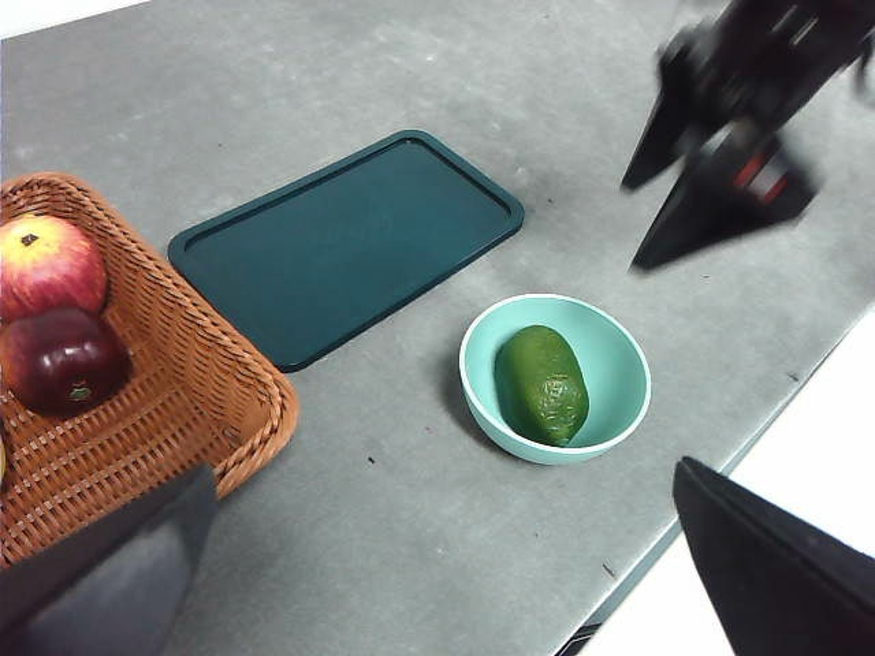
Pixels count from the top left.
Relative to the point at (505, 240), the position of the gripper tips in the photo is lower.
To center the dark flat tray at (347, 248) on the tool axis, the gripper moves 8.2 cm to the left and 4.4 cm down.
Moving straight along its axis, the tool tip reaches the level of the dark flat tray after 39.0 cm.
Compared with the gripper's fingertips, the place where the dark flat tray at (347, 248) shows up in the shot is higher.
